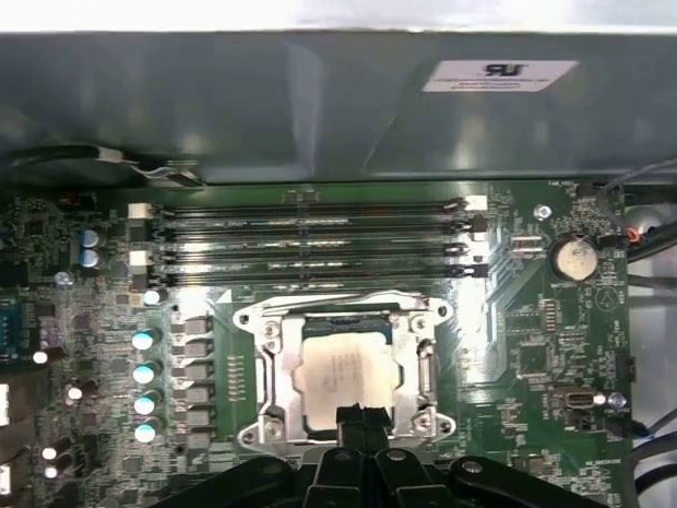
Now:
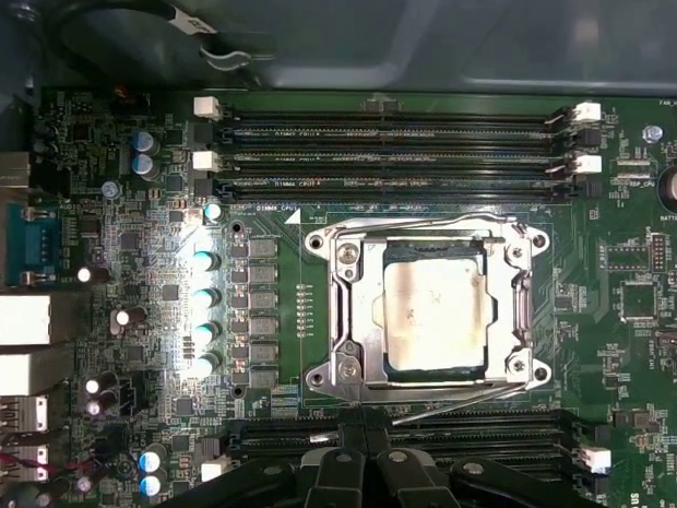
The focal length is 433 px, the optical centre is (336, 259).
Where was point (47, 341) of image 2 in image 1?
[6, 422]
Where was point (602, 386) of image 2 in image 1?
[501, 435]
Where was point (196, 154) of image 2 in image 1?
[131, 253]
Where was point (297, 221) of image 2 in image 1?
[228, 300]
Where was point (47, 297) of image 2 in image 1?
[5, 385]
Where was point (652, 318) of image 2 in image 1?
[545, 374]
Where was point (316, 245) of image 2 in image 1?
[244, 321]
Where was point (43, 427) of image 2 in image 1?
[6, 491]
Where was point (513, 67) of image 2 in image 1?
[408, 167]
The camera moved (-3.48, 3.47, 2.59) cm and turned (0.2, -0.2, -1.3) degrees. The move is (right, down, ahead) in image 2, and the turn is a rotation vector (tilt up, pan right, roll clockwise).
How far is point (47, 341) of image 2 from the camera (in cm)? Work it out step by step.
Match in image 1: (6, 422)
Lens distortion: small
Corrected for the turn = (6, 422) rotated by (-0.2, 0.2, 1.3) degrees = (4, 416)
Parallax in y = 416 - 341 = 75 px
Pixels from centre = 416 - 259 = 157 px
Depth = (focal length · move down - pixels from centre · move ahead) / parallax = (433 · 3.47 - 157 · 2.59) / 75 = (1502.51 - 406.63) / 75 = 1095.88 / 75 = 14.6 cm
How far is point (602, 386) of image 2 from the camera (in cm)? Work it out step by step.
Match in image 1: (501, 435)
Lens distortion: small
Corrected for the turn = (501, 435) rotated by (-0.2, 0.2, 1.3) degrees = (499, 441)
Parallax in x = 499 - 602 = -103 px
Pixels from centre = 499 - 336 = 163 px
Depth = (focal length · move right - pixels from centre · move ahead) / parallax = (433 · (-3.48) - 163 · 2.59) / (-103) = (-1506.84 - 422.17) / (-103) = -1929.01 / (-103) = 18.7 cm
